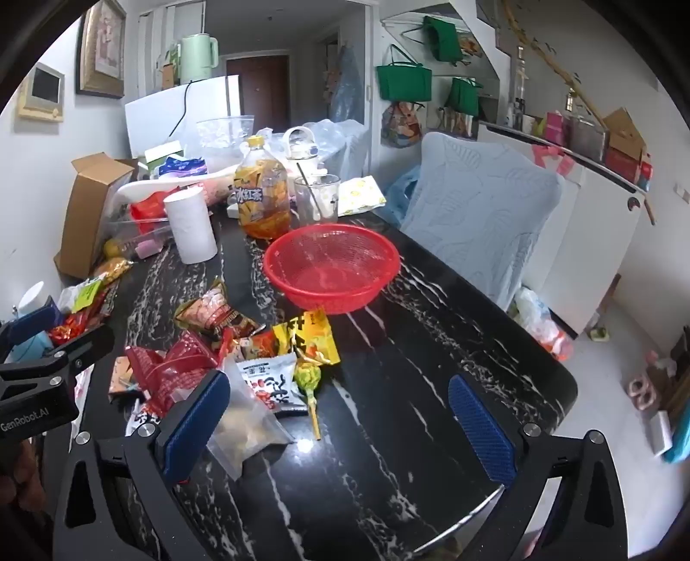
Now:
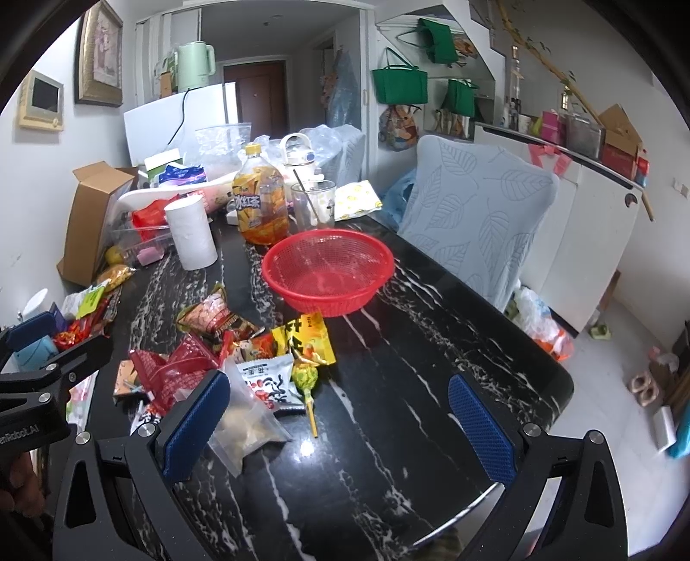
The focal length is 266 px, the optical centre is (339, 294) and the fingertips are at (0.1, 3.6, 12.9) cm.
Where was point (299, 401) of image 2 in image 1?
[302, 401]
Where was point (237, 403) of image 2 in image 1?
[237, 404]
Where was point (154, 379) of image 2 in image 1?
[150, 378]
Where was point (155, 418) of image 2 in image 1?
[151, 418]
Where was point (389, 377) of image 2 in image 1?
[393, 377]
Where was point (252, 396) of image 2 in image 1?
[252, 396]
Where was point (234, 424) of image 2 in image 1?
[234, 426]
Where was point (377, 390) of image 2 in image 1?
[381, 391]
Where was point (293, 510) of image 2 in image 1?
[295, 515]
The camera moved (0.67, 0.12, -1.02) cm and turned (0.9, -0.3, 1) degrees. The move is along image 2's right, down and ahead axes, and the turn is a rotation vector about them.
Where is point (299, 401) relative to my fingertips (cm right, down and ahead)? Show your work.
Match in image 1: (302, 401)
Lens distortion: small
With the camera's turn undone = (302, 401) rotated by (-0.9, 0.3, -1) degrees = (305, 406)
Disparity in x = 305 - 299 = 6 px, too small to triangulate
Depth ~ 24.3 cm
Right of the camera ~ -3.9 cm
Down from the camera ~ 10.4 cm
From the fingertips = (right, down, depth) - fingertips = (-3.9, 10.4, 24.3) - (0.1, 3.6, 12.9) = (-4.0, 6.8, 11.4) cm
If I closed now, would that point be between the fingertips? no
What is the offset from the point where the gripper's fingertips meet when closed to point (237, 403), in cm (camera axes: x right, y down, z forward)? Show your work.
Match in image 1: (237, 404)
Lens distortion: too large to triangulate
Depth ~ 20.5 cm
Right of the camera ~ -8.9 cm
Down from the camera ~ 9.4 cm
From the fingertips = (right, down, depth) - fingertips = (-8.9, 9.4, 20.5) - (0.1, 3.6, 12.9) = (-9.0, 5.8, 7.6) cm
If I closed now, would that point be between the fingertips? no
